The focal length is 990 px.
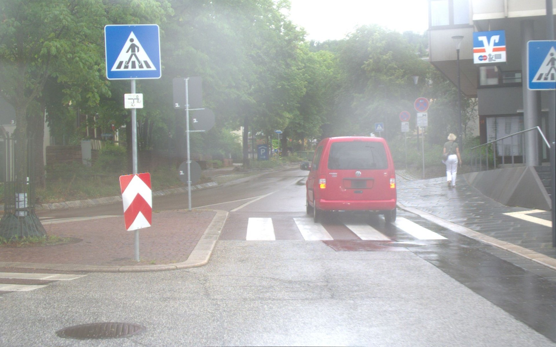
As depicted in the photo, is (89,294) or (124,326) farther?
(89,294)

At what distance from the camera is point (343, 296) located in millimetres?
10907

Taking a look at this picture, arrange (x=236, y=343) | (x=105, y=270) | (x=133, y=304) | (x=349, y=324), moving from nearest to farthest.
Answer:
(x=236, y=343)
(x=349, y=324)
(x=133, y=304)
(x=105, y=270)

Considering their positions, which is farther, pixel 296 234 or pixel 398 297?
pixel 296 234

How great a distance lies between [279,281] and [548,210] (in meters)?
10.7

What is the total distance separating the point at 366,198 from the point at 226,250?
5.09 metres

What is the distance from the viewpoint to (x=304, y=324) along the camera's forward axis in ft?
29.1

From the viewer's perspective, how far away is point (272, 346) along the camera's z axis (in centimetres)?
796

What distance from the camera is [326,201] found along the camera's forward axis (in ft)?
66.7

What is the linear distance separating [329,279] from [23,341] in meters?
4.88

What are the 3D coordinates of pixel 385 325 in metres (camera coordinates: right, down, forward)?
(0.99, 1.40, 8.96)

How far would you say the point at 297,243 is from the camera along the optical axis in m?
16.6

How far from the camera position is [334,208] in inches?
786

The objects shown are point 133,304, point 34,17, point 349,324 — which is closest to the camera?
point 349,324

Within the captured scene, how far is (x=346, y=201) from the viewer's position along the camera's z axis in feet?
65.6

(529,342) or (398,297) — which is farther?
(398,297)

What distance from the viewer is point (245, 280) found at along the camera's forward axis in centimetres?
1206

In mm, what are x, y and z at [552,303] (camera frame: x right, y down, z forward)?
(2841, 1363, 10197)

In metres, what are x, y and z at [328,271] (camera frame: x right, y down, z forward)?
(0.70, 1.35, 13.19)

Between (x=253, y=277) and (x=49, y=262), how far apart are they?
3048 millimetres

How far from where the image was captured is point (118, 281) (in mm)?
13184

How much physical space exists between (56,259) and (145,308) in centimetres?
467

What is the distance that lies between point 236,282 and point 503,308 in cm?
330
